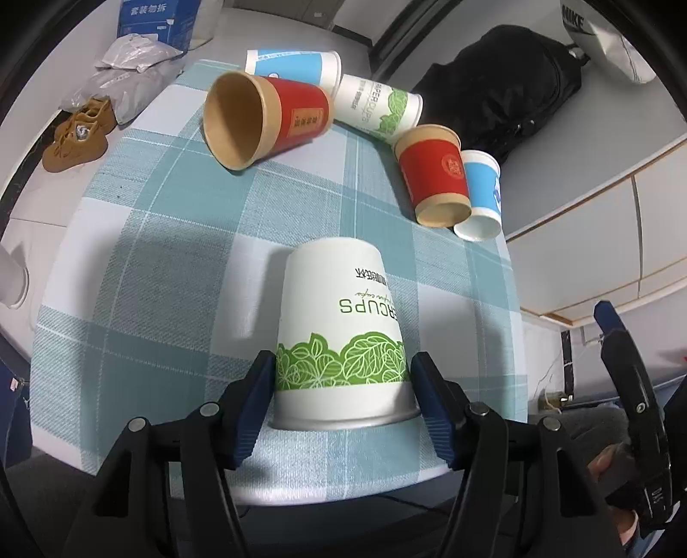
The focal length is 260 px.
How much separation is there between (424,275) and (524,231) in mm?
352

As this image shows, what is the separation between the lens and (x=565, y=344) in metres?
1.33

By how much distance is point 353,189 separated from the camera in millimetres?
210

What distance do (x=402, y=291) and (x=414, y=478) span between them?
141 mm

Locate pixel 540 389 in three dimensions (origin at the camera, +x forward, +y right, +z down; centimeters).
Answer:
(103.7, 104.2, 51.5)

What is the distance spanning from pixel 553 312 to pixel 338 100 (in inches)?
49.67

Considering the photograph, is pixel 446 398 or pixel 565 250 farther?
pixel 565 250

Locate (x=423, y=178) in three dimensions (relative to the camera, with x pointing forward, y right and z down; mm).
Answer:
(204, 69, -97)

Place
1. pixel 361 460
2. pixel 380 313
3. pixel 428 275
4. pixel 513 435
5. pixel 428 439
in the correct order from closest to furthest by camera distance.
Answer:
pixel 513 435, pixel 380 313, pixel 361 460, pixel 428 439, pixel 428 275

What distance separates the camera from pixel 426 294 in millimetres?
209

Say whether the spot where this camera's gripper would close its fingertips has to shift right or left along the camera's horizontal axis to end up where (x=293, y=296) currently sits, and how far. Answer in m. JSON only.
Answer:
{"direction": "left", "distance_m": 0.020}

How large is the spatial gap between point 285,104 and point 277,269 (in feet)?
0.34

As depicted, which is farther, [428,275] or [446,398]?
[428,275]

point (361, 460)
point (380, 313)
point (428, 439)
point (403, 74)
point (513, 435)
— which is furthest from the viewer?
point (403, 74)

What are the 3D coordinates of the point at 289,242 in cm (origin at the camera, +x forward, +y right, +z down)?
(16.7, -3.5, -3.2)

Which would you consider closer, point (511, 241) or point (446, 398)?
point (446, 398)

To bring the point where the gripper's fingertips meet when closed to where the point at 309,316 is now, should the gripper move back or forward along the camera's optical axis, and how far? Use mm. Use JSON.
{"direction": "back", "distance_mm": 31}

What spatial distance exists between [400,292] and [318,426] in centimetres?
13.7

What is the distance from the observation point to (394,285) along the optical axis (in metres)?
0.20

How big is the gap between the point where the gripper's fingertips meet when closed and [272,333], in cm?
4.3

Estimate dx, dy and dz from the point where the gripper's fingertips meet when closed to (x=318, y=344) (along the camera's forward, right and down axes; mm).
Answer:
(-38, -8, -16)

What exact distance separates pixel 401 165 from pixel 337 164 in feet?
0.21

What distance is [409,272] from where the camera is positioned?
207 mm

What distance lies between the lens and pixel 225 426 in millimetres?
66

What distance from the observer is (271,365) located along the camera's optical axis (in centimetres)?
10.3

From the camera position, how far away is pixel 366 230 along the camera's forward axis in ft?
0.66

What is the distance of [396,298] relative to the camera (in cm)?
19.2
